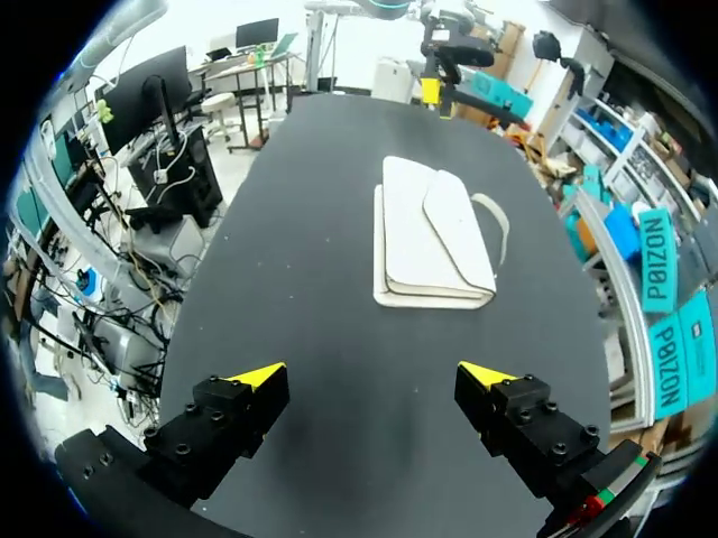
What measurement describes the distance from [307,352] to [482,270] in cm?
20.2

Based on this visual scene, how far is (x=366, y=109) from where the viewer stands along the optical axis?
0.54 metres

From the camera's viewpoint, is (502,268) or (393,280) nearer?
(393,280)

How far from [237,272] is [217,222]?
1.24 metres

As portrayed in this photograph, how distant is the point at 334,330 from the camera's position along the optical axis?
237 mm

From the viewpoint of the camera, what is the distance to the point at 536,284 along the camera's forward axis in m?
0.32

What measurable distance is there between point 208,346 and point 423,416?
233 mm

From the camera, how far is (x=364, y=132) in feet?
1.48

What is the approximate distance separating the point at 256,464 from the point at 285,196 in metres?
0.34

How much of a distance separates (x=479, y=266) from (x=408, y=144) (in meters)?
0.35

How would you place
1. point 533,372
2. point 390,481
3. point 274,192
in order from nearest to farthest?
point 390,481
point 533,372
point 274,192

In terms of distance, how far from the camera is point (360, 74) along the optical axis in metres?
2.08

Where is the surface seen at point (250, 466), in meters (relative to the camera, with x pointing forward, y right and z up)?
(0.151, -0.115, -0.179)

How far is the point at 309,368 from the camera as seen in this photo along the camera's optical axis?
0.21m

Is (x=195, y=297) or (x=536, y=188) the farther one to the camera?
(x=536, y=188)

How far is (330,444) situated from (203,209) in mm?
1385

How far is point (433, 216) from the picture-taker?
0.858ft

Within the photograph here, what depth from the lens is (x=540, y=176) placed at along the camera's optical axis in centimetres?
210.0

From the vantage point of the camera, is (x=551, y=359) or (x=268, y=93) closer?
(x=551, y=359)

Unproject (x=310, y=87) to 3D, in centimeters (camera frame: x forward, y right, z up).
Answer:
(139.6, -48.7, 151.9)

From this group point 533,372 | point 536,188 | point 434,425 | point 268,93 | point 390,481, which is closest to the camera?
point 390,481

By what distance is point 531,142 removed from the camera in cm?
248.6

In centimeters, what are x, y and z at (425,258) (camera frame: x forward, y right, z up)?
(23.2, 5.4, 2.0)
